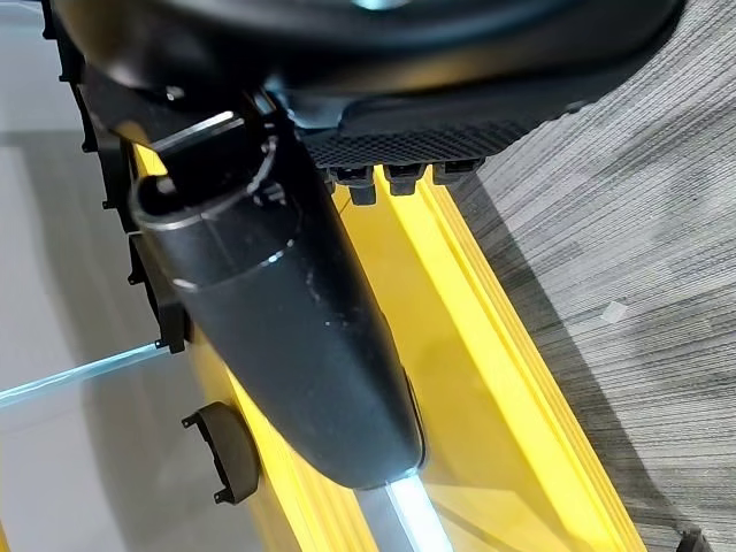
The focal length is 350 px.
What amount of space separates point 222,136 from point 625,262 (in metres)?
0.739

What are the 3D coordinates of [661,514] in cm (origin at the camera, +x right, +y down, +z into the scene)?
(56.1, 43.9, 64.6)

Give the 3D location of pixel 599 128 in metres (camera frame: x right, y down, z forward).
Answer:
(0.401, -0.268, 0.598)

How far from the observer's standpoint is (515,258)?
2.535 feet

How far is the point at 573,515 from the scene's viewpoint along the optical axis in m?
0.549

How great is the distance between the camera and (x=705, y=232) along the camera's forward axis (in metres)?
0.520

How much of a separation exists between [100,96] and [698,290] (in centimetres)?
74.6

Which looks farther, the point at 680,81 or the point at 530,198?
the point at 530,198

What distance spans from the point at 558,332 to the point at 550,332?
0.056ft

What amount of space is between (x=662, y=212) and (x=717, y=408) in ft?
1.086

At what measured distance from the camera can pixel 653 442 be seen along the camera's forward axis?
0.636 m

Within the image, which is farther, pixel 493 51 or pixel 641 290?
pixel 641 290

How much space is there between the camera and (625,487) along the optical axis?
691mm

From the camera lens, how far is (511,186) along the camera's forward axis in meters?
0.747

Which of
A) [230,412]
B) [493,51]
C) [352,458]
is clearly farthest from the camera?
[230,412]

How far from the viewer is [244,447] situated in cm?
45.0

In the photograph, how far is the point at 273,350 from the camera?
0.063 metres

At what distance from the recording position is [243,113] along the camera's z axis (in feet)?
0.155

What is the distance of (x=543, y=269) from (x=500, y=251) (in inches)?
4.09

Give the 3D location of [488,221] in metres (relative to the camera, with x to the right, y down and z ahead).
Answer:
(0.283, -0.146, 0.808)

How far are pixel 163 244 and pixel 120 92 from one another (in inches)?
0.82

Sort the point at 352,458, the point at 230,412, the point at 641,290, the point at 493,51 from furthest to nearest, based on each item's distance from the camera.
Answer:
the point at 641,290, the point at 230,412, the point at 352,458, the point at 493,51

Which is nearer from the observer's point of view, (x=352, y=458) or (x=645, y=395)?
(x=352, y=458)
